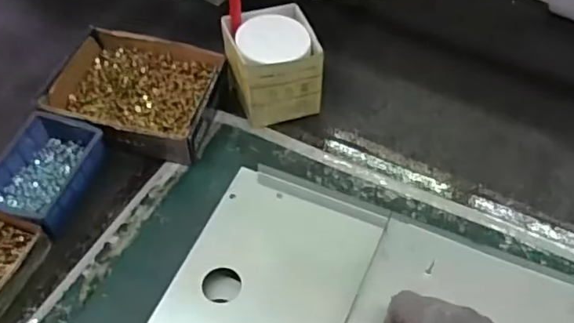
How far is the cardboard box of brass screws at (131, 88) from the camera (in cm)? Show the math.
Opposite edges: (55, 74), (211, 119)
True size: about 22.7 cm
Size in the image = sqrt((211 - 55)^2 + (119 - 74)^2) = 162 px
Focal length: about 520 px
Depth = focal length * true size / size in the image = 520 * 22.7 / 162 = 72.9 cm
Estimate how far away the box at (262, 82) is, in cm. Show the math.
Opposite edges: (262, 9), (290, 121)
True size: about 16.0 cm
Size in the image = sqrt((290 - 262)^2 + (121 - 9)^2) = 115 px
Depth = focal length * true size / size in the image = 520 * 16.0 / 115 = 72.3 cm
